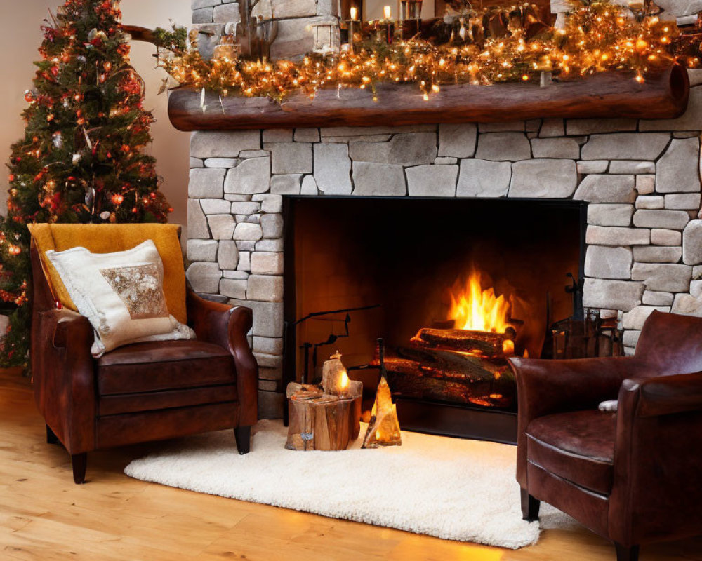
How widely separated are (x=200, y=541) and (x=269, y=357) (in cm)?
146

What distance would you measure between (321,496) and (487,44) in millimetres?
1861

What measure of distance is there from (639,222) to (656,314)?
48cm

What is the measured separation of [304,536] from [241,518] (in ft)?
0.87

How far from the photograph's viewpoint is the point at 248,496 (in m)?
2.97

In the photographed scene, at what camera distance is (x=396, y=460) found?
3.34m

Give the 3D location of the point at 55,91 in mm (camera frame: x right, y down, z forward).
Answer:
(-1644, -1051, 4496)

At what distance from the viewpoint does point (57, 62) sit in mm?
4508

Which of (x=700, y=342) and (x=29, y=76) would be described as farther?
(x=29, y=76)

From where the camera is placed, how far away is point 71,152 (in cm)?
450

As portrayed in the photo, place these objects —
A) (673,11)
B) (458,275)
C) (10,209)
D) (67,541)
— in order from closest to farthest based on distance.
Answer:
(67,541) < (673,11) < (458,275) < (10,209)

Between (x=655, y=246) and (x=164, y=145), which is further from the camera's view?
(x=164, y=145)

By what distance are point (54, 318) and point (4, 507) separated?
2.47 ft

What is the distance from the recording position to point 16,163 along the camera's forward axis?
472cm

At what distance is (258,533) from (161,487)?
61cm

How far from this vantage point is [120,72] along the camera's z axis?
4.55 meters

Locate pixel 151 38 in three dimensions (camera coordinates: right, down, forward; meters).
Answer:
(-1.11, -1.35, 4.51)

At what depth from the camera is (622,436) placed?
2.26 meters

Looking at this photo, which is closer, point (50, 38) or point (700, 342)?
point (700, 342)

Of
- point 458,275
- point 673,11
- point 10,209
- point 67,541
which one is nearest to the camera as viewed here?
point 67,541

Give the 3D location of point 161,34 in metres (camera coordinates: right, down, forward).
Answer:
(-0.92, -1.19, 3.93)

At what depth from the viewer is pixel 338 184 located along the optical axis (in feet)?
12.4

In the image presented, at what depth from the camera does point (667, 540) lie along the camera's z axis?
2320 millimetres
